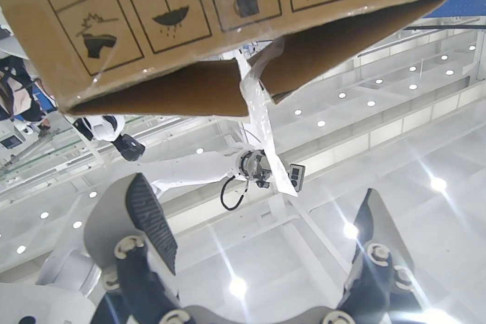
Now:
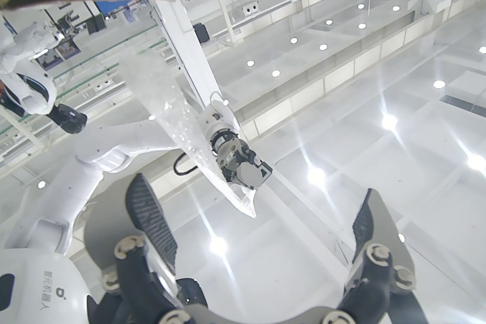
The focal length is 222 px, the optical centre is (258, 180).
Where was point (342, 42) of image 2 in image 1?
[391, 101]
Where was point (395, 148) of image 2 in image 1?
[444, 214]
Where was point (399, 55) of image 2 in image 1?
[451, 117]
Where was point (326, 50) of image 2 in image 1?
[374, 107]
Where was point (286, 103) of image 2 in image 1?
[328, 152]
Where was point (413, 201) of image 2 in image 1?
[462, 277]
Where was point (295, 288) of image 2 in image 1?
out of view
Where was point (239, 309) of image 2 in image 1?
out of view
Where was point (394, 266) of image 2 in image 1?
on the gripper
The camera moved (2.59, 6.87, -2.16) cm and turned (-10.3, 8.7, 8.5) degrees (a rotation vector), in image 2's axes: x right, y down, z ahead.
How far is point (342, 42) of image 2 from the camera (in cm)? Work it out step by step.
Same point in image 1: (391, 101)
Lens distortion: small
Without the rotation = (391, 101) rotated by (10.3, -8.7, -8.5) degrees = (342, 43)
Disparity in y = 43 - 42 = 1 px, too small to triangulate
Depth by eye ~ 636.1 cm
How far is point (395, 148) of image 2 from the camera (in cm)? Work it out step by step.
Same point in image 1: (444, 214)
Lens distortion: too large to triangulate
Depth by eye ~ 516.1 cm
